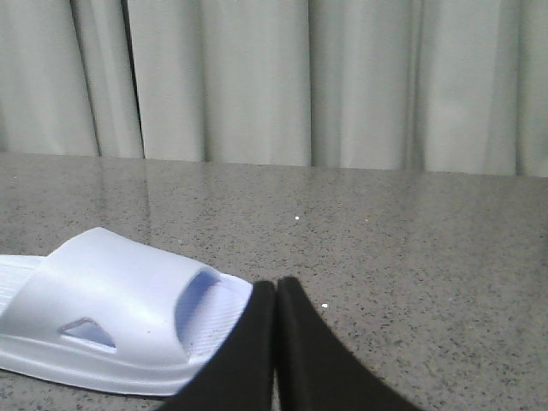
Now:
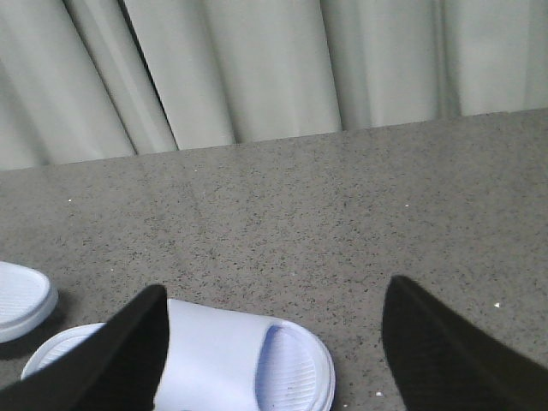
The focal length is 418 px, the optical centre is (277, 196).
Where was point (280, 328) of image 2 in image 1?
[218, 281]
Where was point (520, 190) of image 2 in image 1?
[477, 222]
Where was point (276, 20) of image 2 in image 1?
[267, 48]
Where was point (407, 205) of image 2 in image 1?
[366, 219]
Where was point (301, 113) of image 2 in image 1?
[275, 141]
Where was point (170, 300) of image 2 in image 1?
[100, 229]
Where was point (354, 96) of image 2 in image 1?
[327, 135]
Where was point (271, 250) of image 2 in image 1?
[222, 235]
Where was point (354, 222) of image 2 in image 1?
[312, 225]
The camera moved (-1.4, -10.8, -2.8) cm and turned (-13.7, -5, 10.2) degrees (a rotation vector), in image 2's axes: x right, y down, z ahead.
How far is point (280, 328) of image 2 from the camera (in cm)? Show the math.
In image 1: (218, 281)
Lens distortion: small
With the camera's turn undone = (218, 281) rotated by (13.7, 5, -10.2) degrees = (262, 186)
Shift in y = 186 - 328 = -142 px
Pixels from centre = 186 - 196 = -10 px
Depth = (focal length * move down - pixels from centre * move ahead) / shift = (418 * (-10.8) - (-10) * (-2.8)) / (-142) = (-4514.4 - 28) / (-142) = -4542.4 / (-142) = 32.0 cm
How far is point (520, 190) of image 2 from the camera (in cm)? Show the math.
In image 1: (477, 222)
Lens distortion: small
With the camera's turn undone = (477, 222) rotated by (13.7, 5, -10.2) degrees = (522, 78)
Shift in y = 78 - 190 = -112 px
Pixels from centre = 78 - 196 = -118 px
Depth = (focal length * move down - pixels from centre * move ahead) / shift = (418 * (-10.8) - (-118) * (-2.8)) / (-112) = (-4514.4 - 330.4) / (-112) = -4844.8 / (-112) = 43.3 cm
